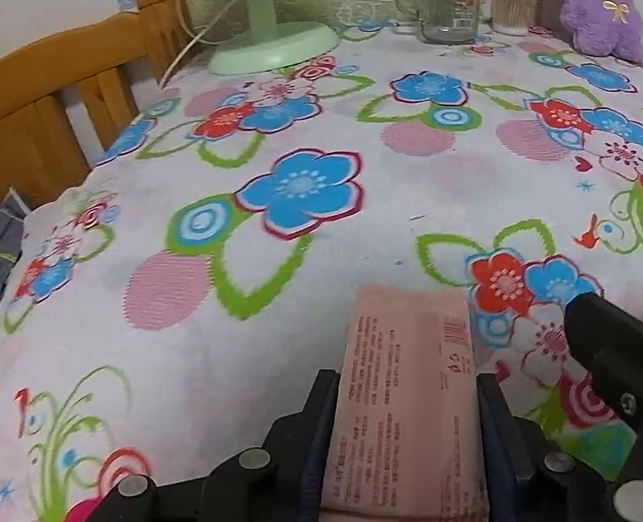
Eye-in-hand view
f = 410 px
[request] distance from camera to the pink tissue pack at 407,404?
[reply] Approximately 4.0 inches
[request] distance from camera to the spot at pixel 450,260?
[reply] Approximately 8.0 inches
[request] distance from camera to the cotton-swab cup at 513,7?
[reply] Approximately 17.9 inches
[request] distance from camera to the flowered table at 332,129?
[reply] Approximately 12.5 inches
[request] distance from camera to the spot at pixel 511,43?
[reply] Approximately 17.8 inches
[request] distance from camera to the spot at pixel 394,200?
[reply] Approximately 9.5 inches
